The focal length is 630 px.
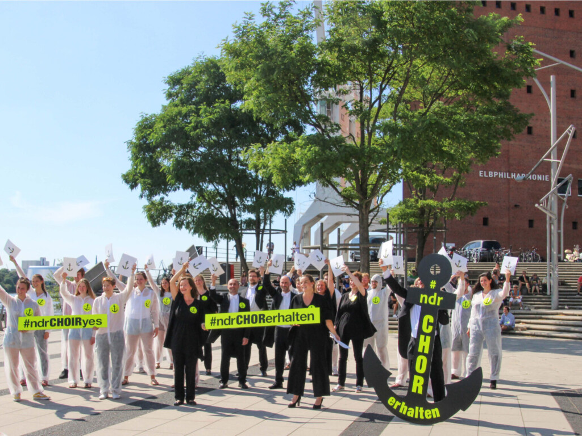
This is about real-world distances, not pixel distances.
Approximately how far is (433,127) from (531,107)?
33688mm

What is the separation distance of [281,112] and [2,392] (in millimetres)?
13313

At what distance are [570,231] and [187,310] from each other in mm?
46003

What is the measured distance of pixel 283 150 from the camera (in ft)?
68.0

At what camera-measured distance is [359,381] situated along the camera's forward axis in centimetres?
1005

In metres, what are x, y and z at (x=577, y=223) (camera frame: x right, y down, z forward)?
(21.73, 0.41, 49.21)

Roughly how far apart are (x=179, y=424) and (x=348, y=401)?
272 centimetres

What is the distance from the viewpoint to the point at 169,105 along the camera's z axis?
29.3 meters

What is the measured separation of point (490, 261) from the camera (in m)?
37.9

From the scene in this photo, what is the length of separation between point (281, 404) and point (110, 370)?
2.78 metres

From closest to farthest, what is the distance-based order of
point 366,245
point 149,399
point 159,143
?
1. point 149,399
2. point 366,245
3. point 159,143

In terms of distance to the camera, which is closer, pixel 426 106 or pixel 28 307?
pixel 28 307

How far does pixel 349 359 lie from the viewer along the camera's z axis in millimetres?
13742

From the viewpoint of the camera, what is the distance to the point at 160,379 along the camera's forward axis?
11.2 metres

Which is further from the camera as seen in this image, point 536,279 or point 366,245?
point 536,279

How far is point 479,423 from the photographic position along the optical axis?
305 inches

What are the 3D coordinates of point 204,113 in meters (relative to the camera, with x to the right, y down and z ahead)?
(-3.83, -4.63, 27.75)

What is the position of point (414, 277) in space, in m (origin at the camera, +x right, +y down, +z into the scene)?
(4.42, 2.14, 23.01)

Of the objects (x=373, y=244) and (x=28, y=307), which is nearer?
(x=28, y=307)

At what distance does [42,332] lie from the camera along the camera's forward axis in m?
10.3

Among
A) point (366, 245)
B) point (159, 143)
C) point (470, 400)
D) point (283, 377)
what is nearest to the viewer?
point (470, 400)

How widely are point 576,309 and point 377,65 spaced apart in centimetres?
1189

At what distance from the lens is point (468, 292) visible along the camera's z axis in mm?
10981
